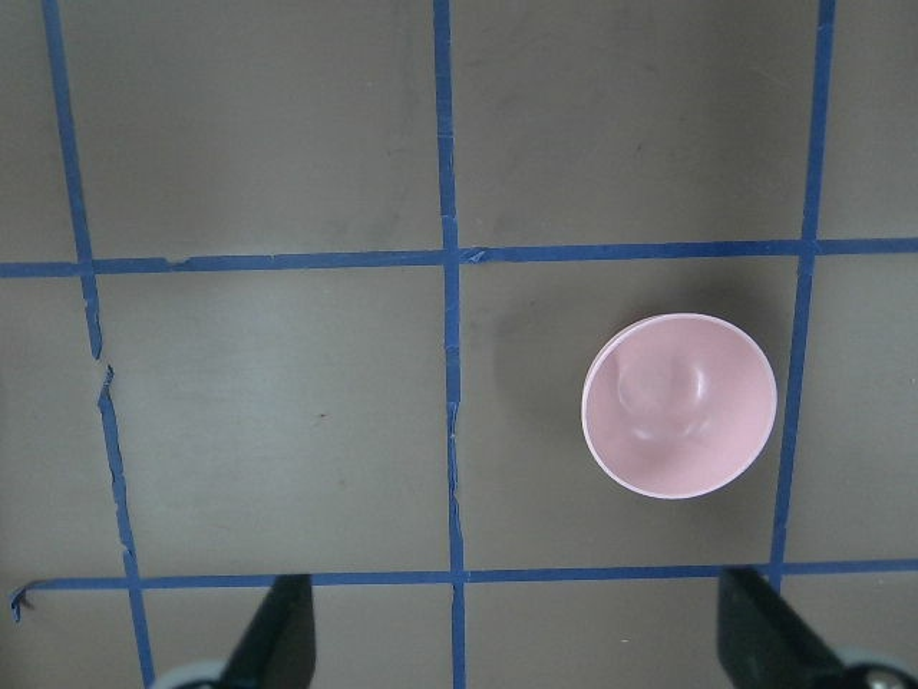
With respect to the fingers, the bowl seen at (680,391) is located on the right.
